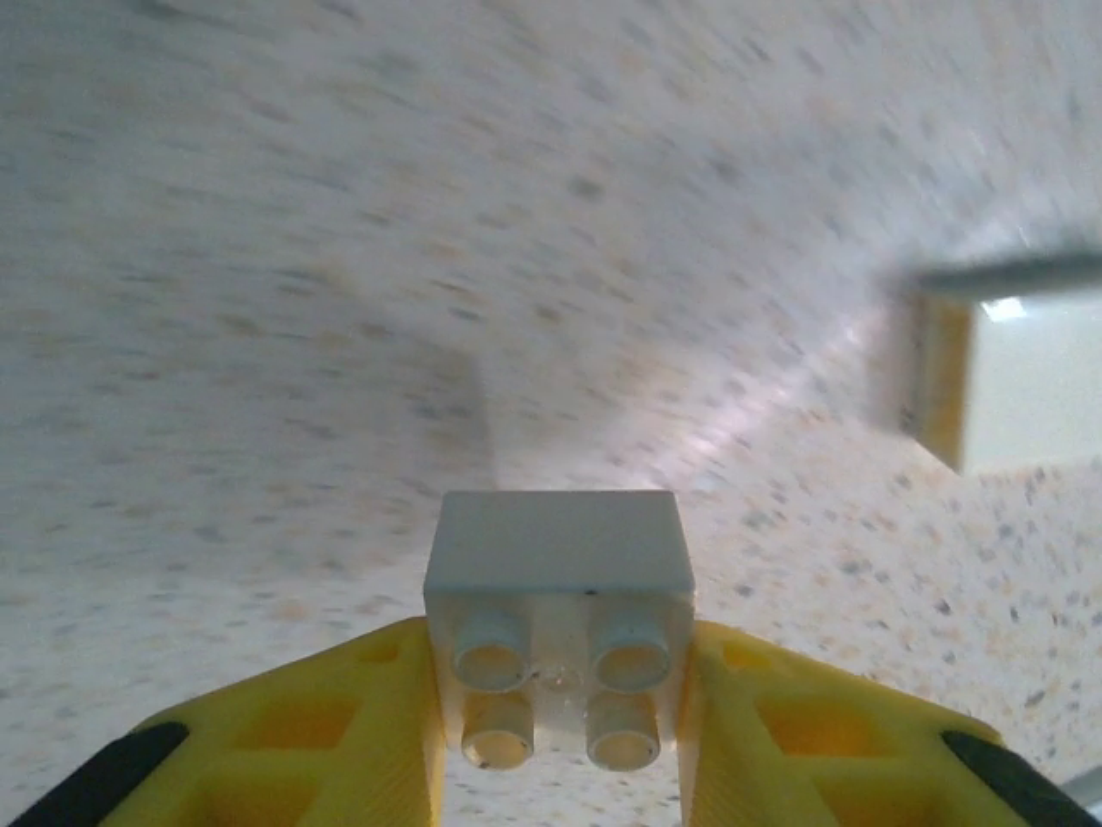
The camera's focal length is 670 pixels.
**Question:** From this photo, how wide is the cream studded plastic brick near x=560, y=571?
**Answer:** 1.2 inches

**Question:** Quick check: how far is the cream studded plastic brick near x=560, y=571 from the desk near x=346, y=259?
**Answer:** 2.8 inches

